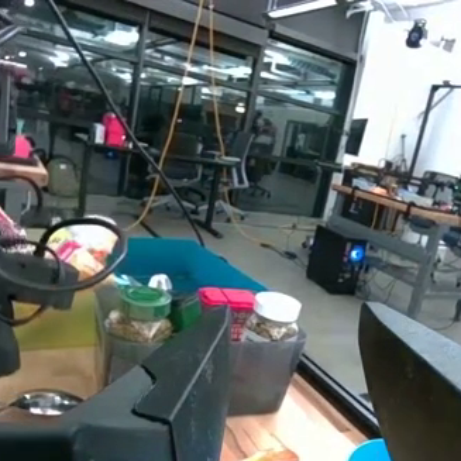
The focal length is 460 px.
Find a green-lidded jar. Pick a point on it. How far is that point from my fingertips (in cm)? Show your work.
Where the fingertips would meet: at (306, 327), depth ≈ 10.9 cm
Green-lidded jar: at (145, 302), depth ≈ 38.3 cm
Forward = object depth − fingertip depth = 38.3 − 10.9 = 27.4 cm
Right of the fingertips ≈ -10.8 cm
Down from the fingertips ≈ 2.6 cm
Total distance = √(forward² + right² + down²) = √(27.4² + (-10.8)² + 2.6²) = 29.6 cm
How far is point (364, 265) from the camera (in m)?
3.673
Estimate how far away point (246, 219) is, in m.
5.527
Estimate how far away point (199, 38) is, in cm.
441.6
